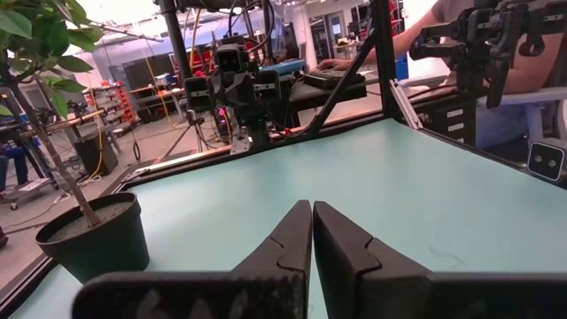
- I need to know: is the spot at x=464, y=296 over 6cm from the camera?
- No
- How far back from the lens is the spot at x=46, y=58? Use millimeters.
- Maybe 323mm.
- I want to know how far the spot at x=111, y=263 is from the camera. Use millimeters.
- I'd say 373mm.
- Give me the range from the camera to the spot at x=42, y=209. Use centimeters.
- Roughly 257.6cm.
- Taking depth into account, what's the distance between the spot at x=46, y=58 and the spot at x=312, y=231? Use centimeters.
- Somewhere around 39.3cm.
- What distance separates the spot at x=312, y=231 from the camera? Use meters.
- Around 0.086m.
